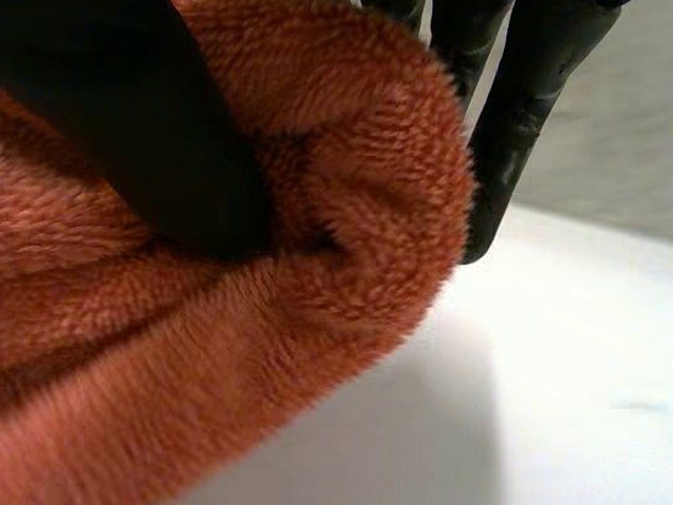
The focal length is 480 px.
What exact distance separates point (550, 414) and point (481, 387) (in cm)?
2.8

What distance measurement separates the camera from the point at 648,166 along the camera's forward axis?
0.53 meters

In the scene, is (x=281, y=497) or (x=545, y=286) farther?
(x=545, y=286)

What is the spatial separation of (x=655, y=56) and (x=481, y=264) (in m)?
0.34

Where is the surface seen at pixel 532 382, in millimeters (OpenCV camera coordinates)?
(88, 59, 219)

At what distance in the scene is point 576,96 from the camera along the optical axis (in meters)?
0.53

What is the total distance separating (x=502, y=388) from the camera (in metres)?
0.21

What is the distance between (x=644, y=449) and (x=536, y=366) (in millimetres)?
53

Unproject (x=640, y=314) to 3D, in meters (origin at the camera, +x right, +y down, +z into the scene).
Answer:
(0.200, 0.041, 0.324)

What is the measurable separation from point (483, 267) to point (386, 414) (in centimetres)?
19.5

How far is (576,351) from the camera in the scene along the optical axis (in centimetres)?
25.6

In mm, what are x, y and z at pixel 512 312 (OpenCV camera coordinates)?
(103, 35, 285)

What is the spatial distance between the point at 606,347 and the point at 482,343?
80mm

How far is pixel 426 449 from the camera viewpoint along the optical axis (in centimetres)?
16.6

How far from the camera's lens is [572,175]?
55.5 cm

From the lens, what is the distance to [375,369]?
20.2cm

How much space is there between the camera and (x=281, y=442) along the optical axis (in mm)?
155

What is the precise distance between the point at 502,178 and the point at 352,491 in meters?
0.10

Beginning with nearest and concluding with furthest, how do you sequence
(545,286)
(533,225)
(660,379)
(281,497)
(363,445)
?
(281,497) → (363,445) → (660,379) → (545,286) → (533,225)

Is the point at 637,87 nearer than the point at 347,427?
No

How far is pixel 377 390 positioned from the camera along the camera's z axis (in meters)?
0.19

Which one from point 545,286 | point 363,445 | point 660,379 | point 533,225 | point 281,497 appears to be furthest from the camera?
point 533,225
